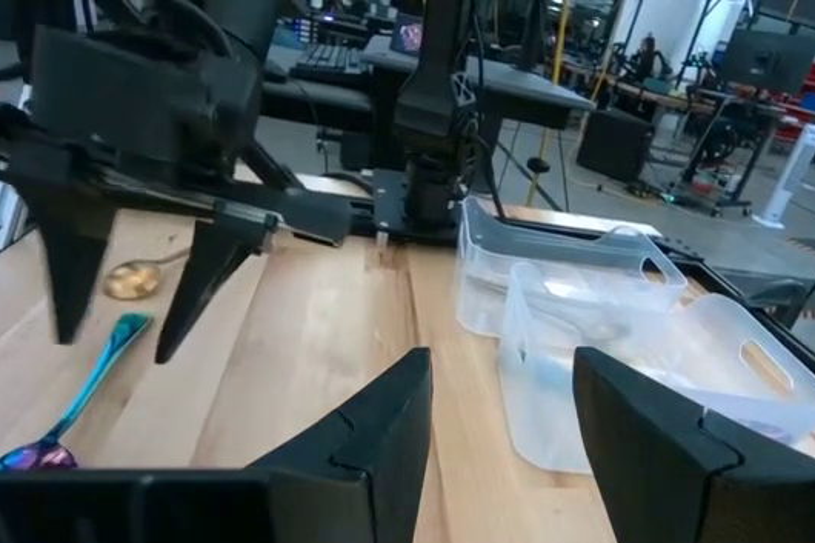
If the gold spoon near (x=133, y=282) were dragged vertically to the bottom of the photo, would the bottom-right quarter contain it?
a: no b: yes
a: no
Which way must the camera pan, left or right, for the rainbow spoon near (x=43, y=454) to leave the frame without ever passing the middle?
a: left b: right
b: right
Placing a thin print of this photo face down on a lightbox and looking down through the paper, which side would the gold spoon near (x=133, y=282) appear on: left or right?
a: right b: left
a: right
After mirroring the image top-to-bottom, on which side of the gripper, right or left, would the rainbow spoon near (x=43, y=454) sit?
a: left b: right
a: left
